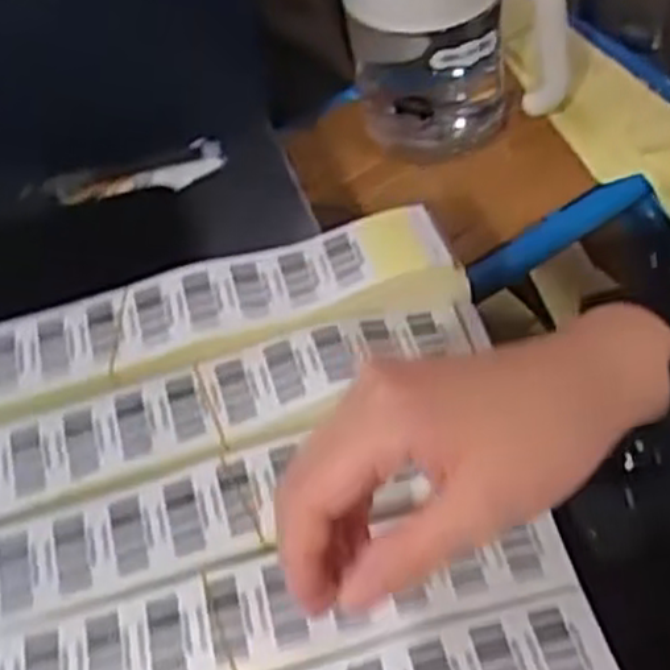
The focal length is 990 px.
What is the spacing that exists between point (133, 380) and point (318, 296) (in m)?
0.101

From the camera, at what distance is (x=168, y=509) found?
45.9cm

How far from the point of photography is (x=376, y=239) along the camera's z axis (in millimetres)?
515

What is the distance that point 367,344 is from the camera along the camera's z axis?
497mm

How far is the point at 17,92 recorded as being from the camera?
550 mm

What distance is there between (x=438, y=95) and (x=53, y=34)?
10.30 inches

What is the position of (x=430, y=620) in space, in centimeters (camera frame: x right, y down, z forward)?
(3.9, 11.7, 40.6)

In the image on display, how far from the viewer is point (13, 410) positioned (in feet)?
1.612

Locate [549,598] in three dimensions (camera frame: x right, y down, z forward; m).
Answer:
(0.090, 0.110, 0.410)

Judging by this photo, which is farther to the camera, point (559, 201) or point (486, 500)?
point (559, 201)

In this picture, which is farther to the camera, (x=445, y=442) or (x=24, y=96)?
(x=24, y=96)

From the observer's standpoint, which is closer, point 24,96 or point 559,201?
point 24,96

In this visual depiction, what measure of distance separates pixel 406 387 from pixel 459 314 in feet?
0.664

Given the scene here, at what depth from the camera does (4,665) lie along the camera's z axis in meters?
0.421

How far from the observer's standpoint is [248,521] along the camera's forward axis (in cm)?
45.0

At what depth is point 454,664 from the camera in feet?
1.291

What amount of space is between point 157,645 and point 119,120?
305mm

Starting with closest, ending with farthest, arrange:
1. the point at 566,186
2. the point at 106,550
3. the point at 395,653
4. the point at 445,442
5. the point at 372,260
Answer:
the point at 445,442 < the point at 395,653 < the point at 106,550 < the point at 372,260 < the point at 566,186

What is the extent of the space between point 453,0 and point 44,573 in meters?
0.375

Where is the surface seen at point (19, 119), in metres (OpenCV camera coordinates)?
(-0.175, -0.120, 0.563)

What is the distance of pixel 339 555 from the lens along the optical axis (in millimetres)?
375

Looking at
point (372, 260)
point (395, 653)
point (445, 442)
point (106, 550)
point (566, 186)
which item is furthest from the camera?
point (566, 186)

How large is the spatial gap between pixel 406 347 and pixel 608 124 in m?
0.247
